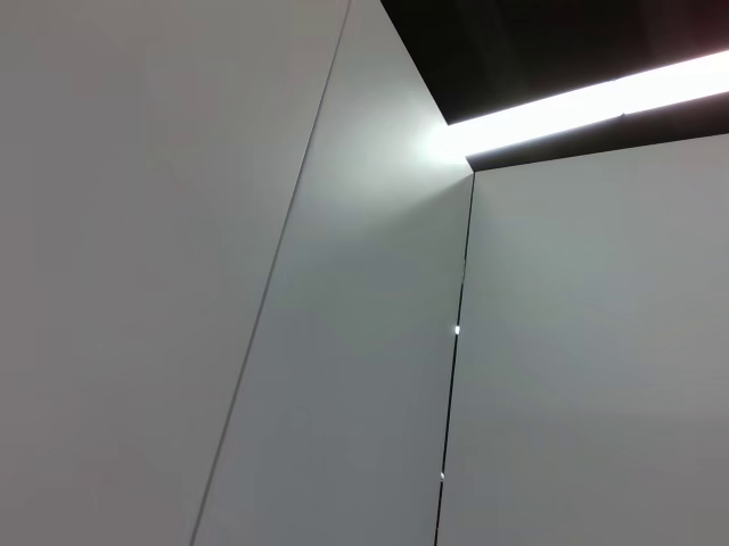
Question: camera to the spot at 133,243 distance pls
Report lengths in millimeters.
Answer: 466 millimeters.

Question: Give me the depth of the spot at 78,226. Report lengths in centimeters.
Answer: 42.9 centimeters.

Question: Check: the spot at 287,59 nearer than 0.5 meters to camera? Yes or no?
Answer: No.

